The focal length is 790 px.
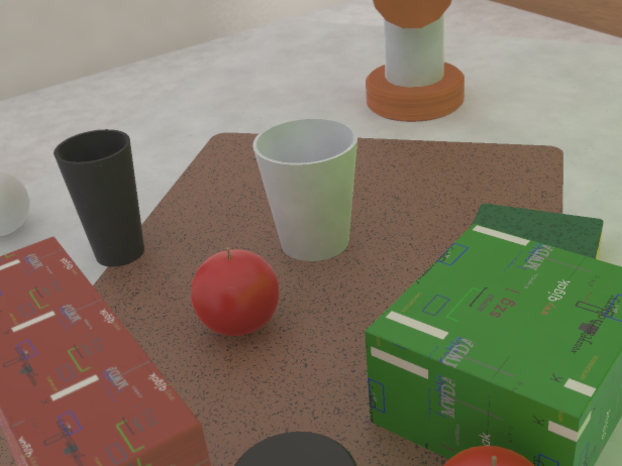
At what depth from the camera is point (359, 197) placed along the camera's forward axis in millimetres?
801

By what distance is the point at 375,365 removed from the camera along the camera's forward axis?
20.09 inches

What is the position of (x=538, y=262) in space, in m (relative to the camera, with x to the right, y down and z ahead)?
(0.157, 0.020, 0.544)

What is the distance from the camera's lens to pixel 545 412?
437 mm

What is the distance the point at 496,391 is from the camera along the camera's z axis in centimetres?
45.4

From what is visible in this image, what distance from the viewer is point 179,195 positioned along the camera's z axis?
0.837m

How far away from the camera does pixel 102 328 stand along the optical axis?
1.130 feet

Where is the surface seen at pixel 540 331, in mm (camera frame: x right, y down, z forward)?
(141, 60, 485)

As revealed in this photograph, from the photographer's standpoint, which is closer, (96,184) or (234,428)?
(234,428)

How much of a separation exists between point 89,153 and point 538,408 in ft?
1.528

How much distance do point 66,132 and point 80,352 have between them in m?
2.598

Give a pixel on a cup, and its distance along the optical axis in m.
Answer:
(309, 188), 0.660 m

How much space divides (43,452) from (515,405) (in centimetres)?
26.9

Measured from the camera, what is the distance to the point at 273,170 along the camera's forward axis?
660 mm

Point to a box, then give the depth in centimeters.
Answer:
[83, 404], 30.5 centimeters

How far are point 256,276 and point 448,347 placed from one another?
7.09 inches

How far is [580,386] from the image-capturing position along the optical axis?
443 millimetres
